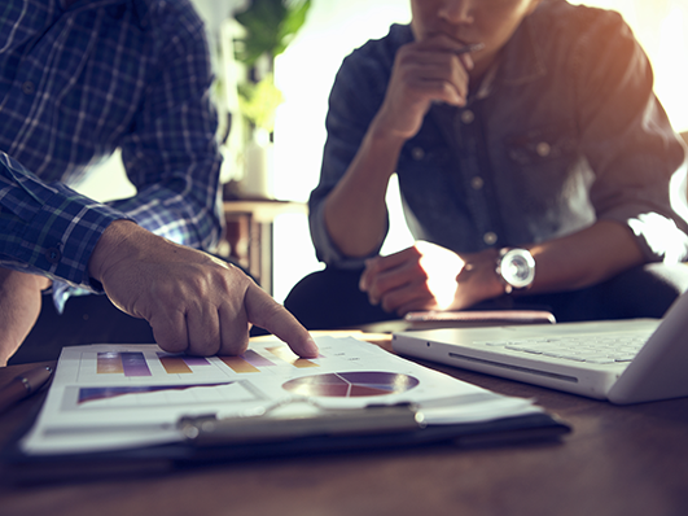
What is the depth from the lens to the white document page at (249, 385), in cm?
26.9
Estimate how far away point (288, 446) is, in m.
0.210
